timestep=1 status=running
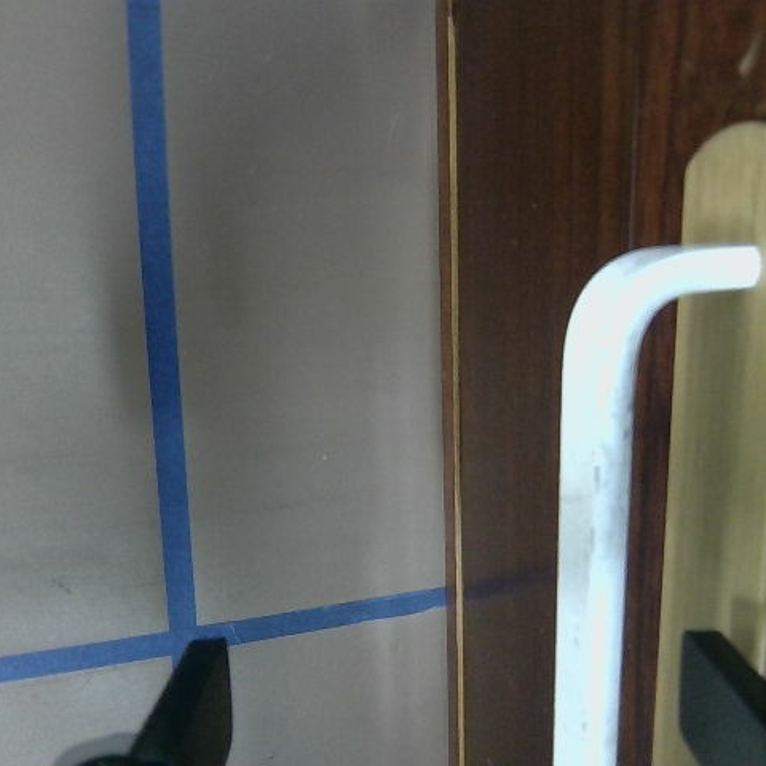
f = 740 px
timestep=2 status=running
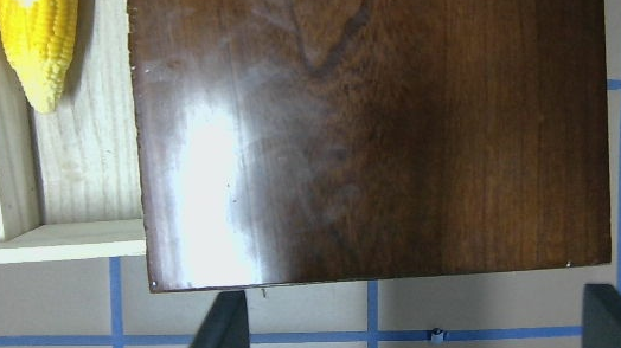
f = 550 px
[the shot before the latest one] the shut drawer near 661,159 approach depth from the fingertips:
0.007 metres
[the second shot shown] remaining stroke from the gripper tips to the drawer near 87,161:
0.230 metres
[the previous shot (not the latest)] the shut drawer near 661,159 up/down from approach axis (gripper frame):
0.105 metres up
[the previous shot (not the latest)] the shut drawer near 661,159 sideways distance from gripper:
0.044 metres right
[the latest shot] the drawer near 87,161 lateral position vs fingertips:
0.215 metres left
